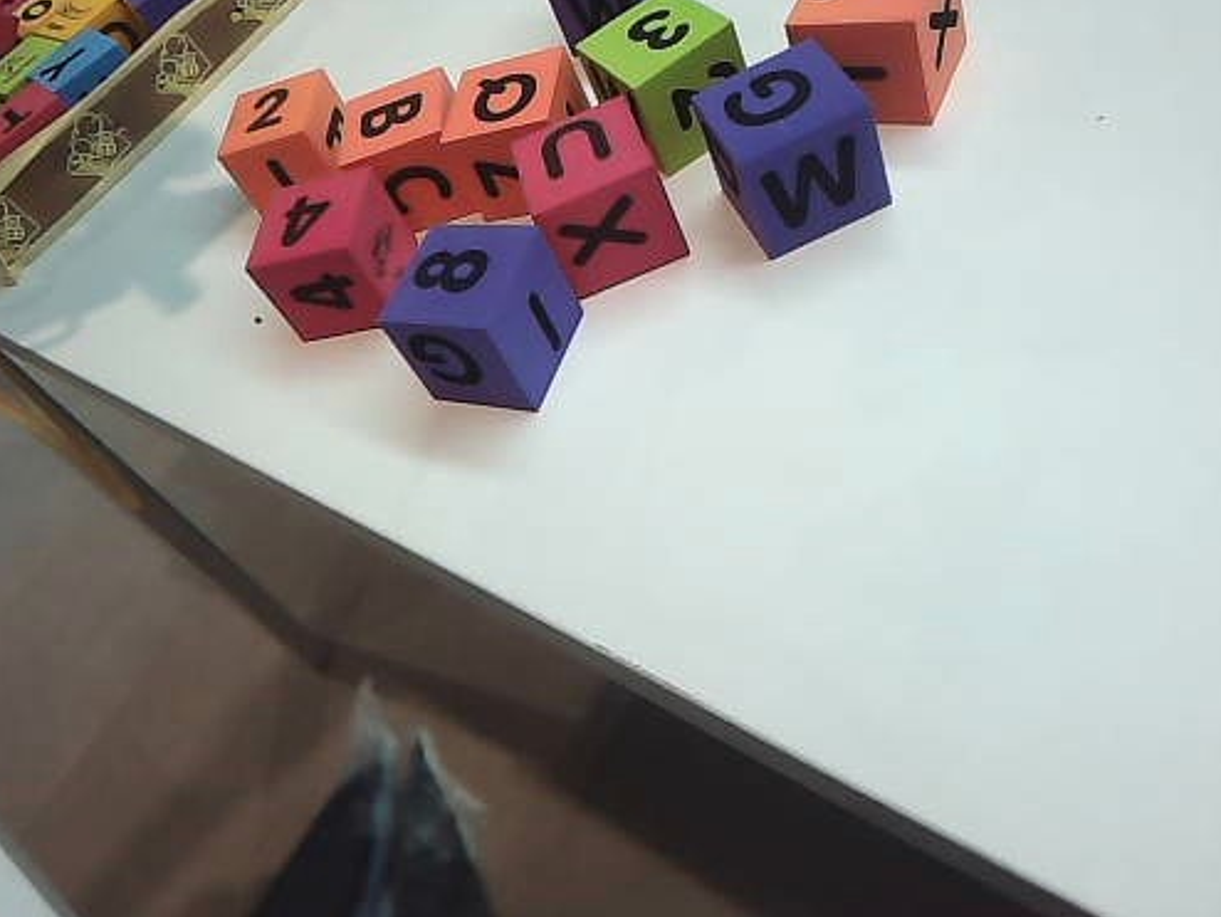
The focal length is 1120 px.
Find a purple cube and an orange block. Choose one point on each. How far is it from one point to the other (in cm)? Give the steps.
Purple cube: pixel (792, 129), depth ~ 39.7 cm
Orange block: pixel (878, 6), depth ~ 42.1 cm
Difference in the image plane ~ 6.3 cm
Depth difference = 42.1 - 39.7 = 2.4 cm
Distance = sqrt(difference in the image plane**2 + depth difference**2) = sqrt(6.3**2 + 2.4**2) = 6.7 cm
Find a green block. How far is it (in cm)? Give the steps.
Position in the image: (671, 45)
Edges: (632, 105), (731, 23)
Size in pixels = sqrt((731 - 632)**2 + (105 - 23)**2) = 129 px
Actual size ~ 5.1 cm
Distance from the camera = focal length * actual size / size in pixels = 1120 * 5.1 / 129 = 44.3 cm
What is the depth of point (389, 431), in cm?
45.0
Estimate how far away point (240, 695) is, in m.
1.352
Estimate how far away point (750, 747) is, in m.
0.322
